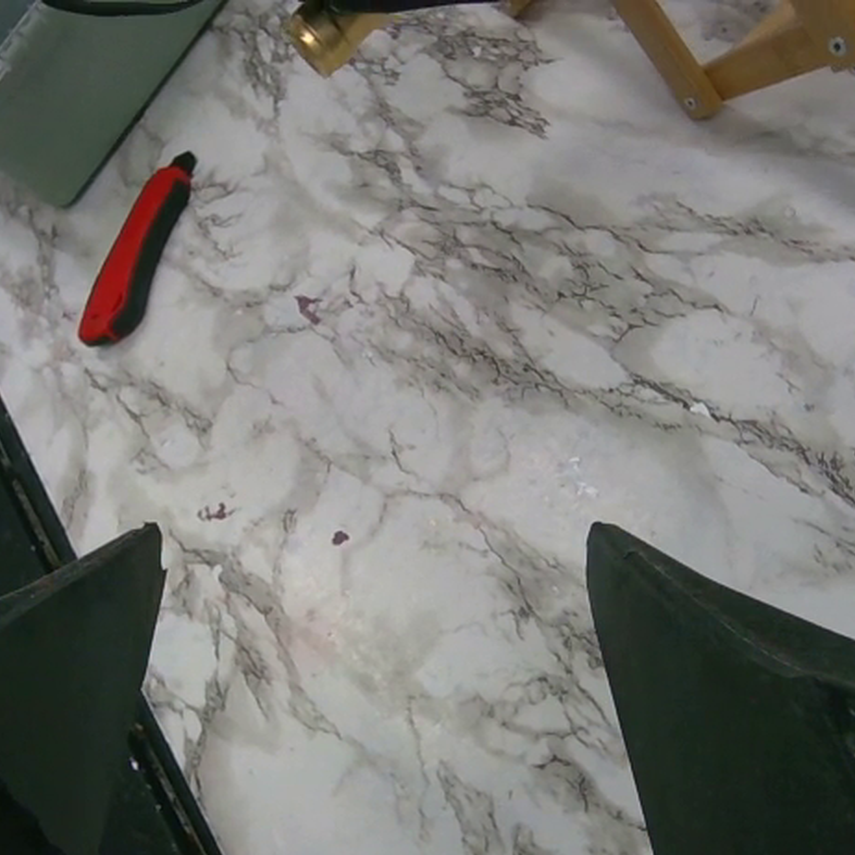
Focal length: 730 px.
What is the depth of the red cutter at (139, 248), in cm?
49.2
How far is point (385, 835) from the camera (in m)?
0.323
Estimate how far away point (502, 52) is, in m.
0.452
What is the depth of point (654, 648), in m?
0.108
